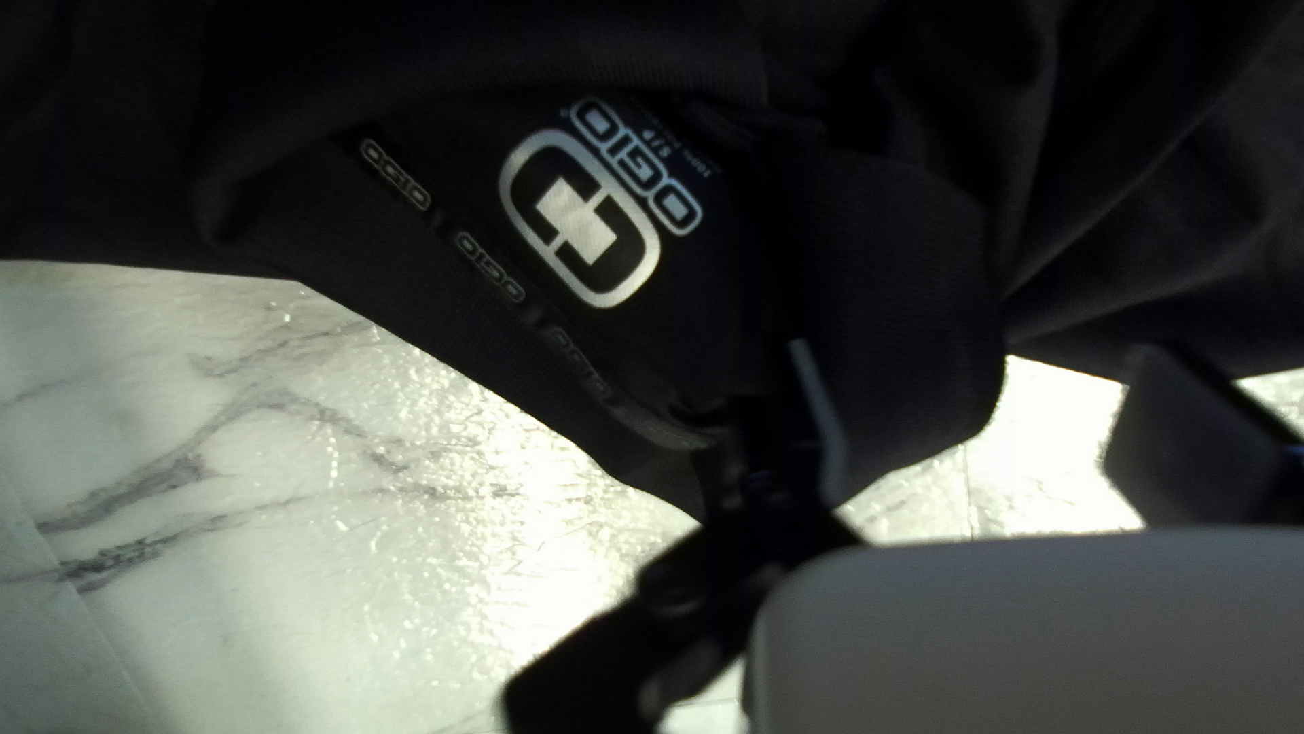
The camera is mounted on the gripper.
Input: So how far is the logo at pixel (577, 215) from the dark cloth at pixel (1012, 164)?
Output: 9.4 cm
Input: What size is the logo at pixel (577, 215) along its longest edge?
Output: 3.8 cm
